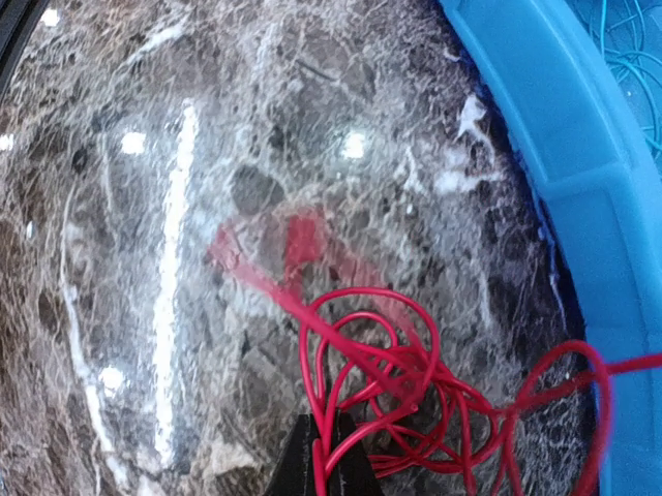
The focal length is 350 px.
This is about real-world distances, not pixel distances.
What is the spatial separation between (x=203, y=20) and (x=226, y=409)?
0.465ft

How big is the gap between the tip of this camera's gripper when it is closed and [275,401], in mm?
16

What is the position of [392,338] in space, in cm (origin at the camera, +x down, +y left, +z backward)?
(2.7, -2.1, -10.3)

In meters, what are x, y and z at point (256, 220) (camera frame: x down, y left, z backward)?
(-0.009, 0.020, -0.106)

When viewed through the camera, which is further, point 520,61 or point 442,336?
point 442,336

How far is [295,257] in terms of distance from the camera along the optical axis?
10.5 cm

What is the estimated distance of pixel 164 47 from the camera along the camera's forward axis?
0.370 feet

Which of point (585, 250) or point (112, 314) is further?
point (112, 314)

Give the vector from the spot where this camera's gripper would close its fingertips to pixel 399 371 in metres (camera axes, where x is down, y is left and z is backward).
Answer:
(-0.016, -0.023, -0.006)

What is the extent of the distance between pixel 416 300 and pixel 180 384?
0.077 m

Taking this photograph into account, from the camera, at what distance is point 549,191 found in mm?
86

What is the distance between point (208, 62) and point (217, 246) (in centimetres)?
6.8

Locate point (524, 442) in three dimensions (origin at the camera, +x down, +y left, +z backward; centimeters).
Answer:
(7.0, -7.4, -10.1)

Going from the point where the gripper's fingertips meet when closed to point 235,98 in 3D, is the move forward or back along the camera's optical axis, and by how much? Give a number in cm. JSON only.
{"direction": "forward", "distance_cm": 1.7}

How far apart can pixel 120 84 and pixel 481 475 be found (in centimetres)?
19.5

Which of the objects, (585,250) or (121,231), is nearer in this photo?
(585,250)

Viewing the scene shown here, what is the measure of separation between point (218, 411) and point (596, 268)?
0.379 feet

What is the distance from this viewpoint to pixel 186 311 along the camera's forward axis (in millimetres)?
101

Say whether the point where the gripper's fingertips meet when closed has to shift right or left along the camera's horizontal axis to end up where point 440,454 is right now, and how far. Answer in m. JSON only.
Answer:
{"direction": "right", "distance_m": 0.038}

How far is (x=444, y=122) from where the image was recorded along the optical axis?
11.4 centimetres

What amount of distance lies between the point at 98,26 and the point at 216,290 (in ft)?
0.424

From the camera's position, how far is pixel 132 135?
10.7 cm

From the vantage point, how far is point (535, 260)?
0.110m

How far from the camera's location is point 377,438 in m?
0.098

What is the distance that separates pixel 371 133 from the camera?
0.367 ft
